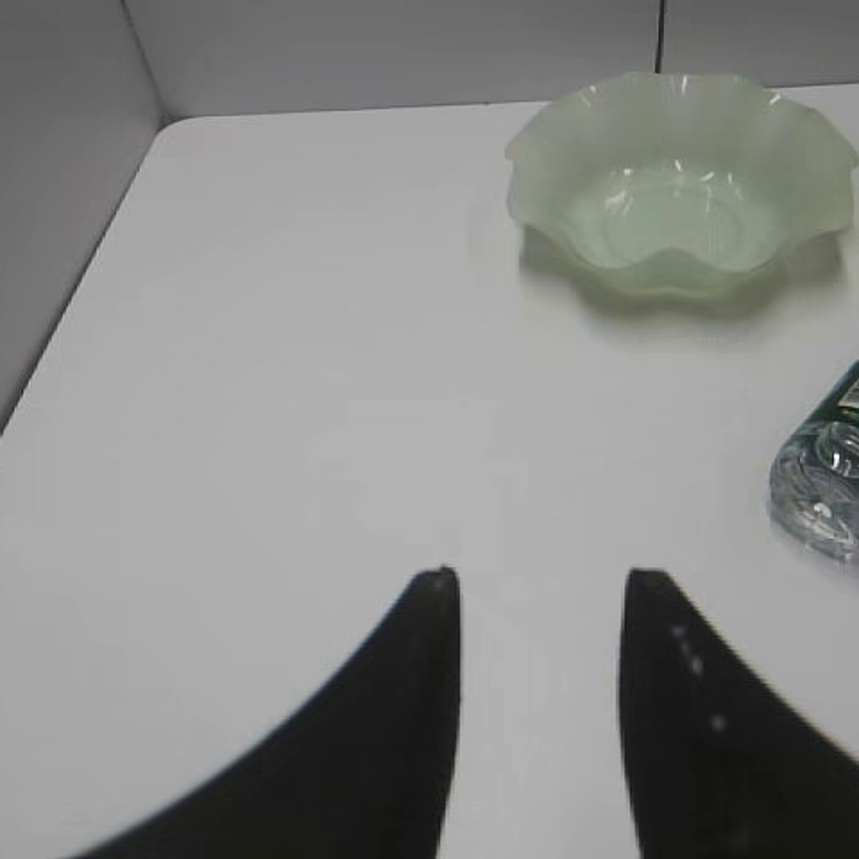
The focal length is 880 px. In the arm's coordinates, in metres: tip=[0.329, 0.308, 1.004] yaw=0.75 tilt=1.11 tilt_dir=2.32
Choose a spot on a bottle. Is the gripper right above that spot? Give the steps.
Bottle: pixel (850, 475)
Spot straight below the gripper: below the picture
Gap right in the picture: about 0.133 m
Gap up in the picture: about 0.172 m
Picture right, in the arm's axes = (cos(yaw), sin(yaw)) = (cos(0.75), sin(0.75)) = (0.732, 0.682)
Picture up, in the arm's axes = (-sin(yaw), cos(yaw)) = (-0.682, 0.732)
Move = gap right * picture right + gap up * picture up = 0.133 * (0.732, 0.682) + 0.172 * (-0.682, 0.732) = (-0.020, 0.217) m
Goal = tip + move = (0.329, 0.308) + (-0.020, 0.217) = (0.309, 0.525) m
Length of the move = sqrt((-0.020)^2 + 0.217^2) = 0.218 m
Lined up (within 0.02 m)? 0.218 >= 0.02, so no
